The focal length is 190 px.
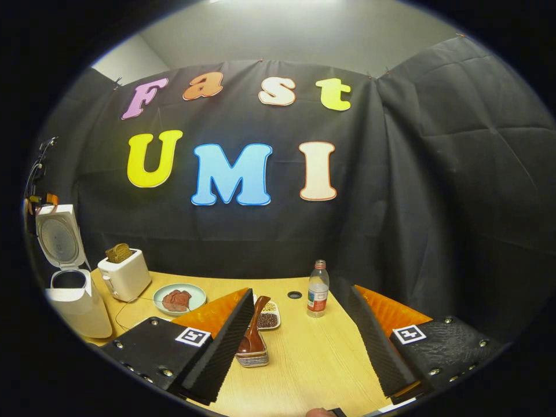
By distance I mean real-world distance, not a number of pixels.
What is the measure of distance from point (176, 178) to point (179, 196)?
0.099 metres

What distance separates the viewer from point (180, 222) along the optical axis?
77.3 cm

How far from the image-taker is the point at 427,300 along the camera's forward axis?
45.6 cm

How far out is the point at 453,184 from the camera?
0.443 metres

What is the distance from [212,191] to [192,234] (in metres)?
0.241

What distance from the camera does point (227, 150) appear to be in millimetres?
788

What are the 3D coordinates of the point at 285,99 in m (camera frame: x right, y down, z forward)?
(0.022, -0.641, 0.813)

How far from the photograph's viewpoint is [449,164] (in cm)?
45.6

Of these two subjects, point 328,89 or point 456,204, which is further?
point 328,89

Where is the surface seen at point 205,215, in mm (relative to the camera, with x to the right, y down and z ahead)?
(-322, 35, 787)

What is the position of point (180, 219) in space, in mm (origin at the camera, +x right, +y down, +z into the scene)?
(-450, 56, 772)

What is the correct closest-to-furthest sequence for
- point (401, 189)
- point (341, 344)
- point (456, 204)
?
1. point (341, 344)
2. point (456, 204)
3. point (401, 189)

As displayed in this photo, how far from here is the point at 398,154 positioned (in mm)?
701

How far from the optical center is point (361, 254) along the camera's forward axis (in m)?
0.776

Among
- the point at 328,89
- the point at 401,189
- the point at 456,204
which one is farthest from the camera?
the point at 328,89

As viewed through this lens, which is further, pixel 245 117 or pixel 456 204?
pixel 245 117

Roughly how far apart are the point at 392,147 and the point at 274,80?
745 millimetres

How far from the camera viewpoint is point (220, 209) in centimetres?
79.4

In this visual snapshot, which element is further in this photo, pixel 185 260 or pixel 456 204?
pixel 185 260

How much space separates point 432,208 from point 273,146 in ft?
2.447

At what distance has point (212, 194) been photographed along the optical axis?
0.788 meters

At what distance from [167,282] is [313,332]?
624mm

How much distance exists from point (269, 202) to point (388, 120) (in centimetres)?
81.7
